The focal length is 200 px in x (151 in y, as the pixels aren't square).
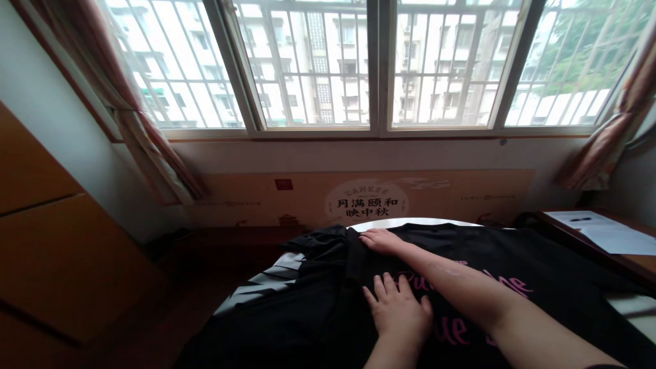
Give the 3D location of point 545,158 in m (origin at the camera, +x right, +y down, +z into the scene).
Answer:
(1.410, -0.235, 1.080)

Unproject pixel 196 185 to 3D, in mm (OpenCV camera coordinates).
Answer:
(-801, 17, 1507)

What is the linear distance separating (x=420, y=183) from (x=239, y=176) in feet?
3.864

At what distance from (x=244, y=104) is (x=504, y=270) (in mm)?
1444

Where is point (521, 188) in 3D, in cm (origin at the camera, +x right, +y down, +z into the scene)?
(138.0, 3.2, 120.0)

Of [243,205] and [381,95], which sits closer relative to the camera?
[381,95]

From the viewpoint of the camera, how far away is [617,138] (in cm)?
85.6

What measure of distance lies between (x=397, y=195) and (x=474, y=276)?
110.0 centimetres

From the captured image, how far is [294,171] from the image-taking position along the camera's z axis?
1.378 meters

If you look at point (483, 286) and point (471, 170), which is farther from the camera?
point (471, 170)

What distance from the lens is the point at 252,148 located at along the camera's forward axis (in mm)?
1403

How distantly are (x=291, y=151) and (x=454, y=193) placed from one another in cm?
114.5

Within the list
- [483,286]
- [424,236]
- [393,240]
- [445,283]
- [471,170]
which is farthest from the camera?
[471,170]

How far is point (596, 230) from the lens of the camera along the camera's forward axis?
75.1 centimetres

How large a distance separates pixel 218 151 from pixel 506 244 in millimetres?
1552

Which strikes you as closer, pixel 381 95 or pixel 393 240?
pixel 393 240

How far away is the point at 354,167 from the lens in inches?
51.16

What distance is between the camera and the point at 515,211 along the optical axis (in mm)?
1262

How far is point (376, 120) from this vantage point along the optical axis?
1.191 meters

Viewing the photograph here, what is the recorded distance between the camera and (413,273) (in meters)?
0.401

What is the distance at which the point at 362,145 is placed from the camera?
126.0cm

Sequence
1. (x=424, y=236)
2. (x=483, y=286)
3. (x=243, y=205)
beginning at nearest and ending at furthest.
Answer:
(x=483, y=286) < (x=424, y=236) < (x=243, y=205)

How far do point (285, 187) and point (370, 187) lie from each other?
56.1 cm
